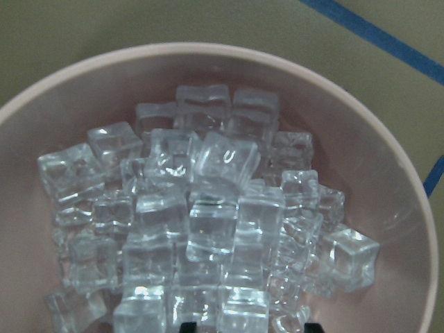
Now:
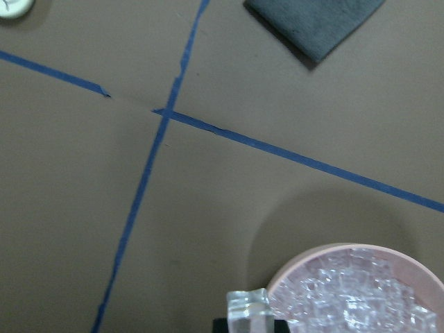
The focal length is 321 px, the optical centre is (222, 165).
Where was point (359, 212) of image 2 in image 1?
[276, 51]
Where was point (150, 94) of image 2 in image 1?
out of view
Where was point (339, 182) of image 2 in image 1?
out of view
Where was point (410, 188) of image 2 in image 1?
[378, 16]
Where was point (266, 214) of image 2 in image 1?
[89, 29]
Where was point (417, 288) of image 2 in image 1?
[354, 192]
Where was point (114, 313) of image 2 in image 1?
out of view
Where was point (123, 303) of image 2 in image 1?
out of view
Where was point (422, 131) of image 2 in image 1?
out of view
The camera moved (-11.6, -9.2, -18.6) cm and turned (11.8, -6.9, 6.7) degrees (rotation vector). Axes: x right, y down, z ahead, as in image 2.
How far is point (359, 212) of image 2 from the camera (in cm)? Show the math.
In image 1: (276, 51)
Lens distortion: small
Without the rotation = (276, 51) rotated by (-11.8, 6.9, -6.7) degrees = (303, 112)
Disparity in y = 112 - 212 = -100 px
Pixels from centre = 112 - 165 = -53 px
Depth = (focal length * move down - pixels from centre * move ahead) / disparity = (321 * (-9.2) - (-53) * (-18.6)) / (-100) = (-2953.2 - 985.8) / (-100) = -3939 / (-100) = 39.4 cm
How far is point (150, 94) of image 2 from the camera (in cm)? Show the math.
In image 1: out of view, so can't triangulate
Depth: about 40.0 cm
